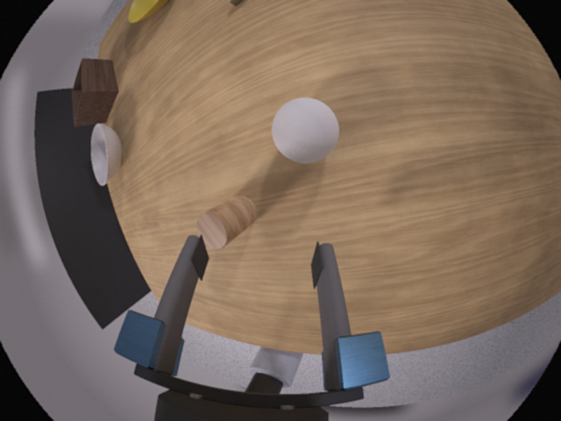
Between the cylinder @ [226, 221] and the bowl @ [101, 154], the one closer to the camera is the cylinder.
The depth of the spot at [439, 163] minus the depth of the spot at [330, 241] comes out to -52 mm.
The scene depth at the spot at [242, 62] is 130 mm.
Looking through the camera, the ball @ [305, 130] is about 95 mm away.
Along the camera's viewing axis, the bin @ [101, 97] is 178 mm out.
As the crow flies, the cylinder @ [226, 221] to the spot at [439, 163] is 164 mm.
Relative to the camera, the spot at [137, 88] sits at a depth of 181 mm.
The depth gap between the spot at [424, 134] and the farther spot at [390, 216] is 29 mm.
